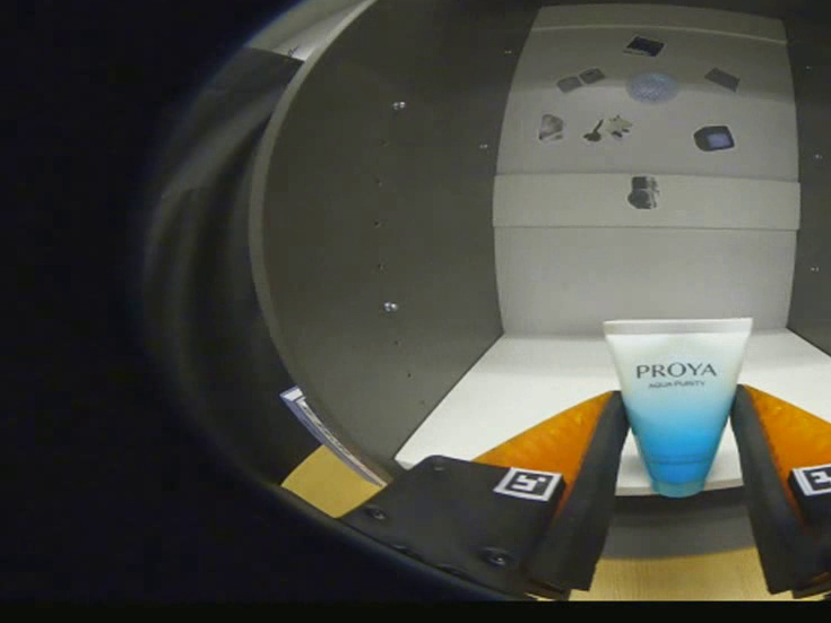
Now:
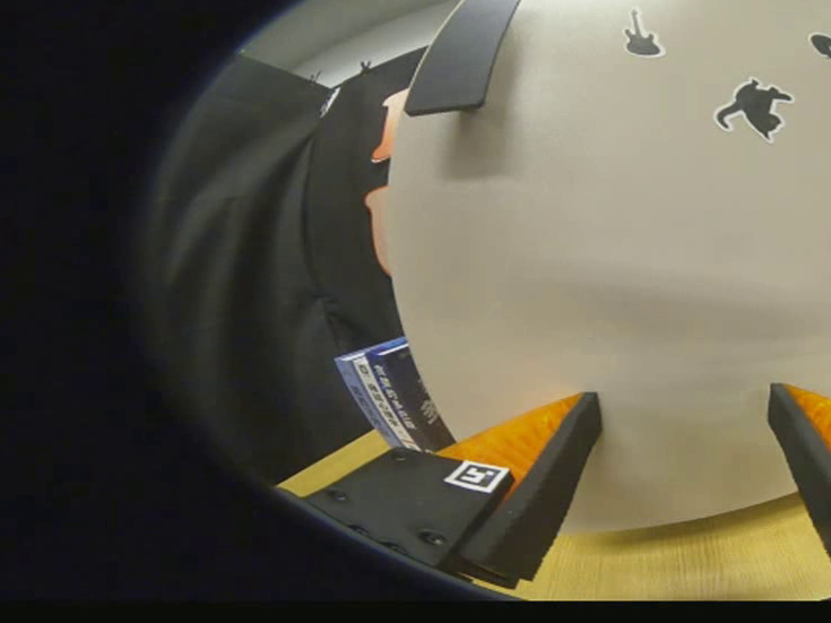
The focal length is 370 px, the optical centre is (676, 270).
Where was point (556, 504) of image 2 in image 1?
on the gripper
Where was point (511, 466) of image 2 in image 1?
on the gripper
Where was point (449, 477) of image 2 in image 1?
on the gripper
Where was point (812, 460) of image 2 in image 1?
on the gripper
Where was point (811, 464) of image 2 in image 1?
on the gripper
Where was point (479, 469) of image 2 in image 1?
on the gripper
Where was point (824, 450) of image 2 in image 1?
on the gripper
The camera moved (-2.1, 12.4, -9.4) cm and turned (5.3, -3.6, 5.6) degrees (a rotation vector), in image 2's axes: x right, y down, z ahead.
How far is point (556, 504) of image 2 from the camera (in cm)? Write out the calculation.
Same point in image 1: it moves with the camera, so can't triangulate
Depth: about 8.5 cm
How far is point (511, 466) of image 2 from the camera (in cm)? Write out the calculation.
Same point in image 1: it moves with the camera, so can't triangulate
Depth: about 8.4 cm
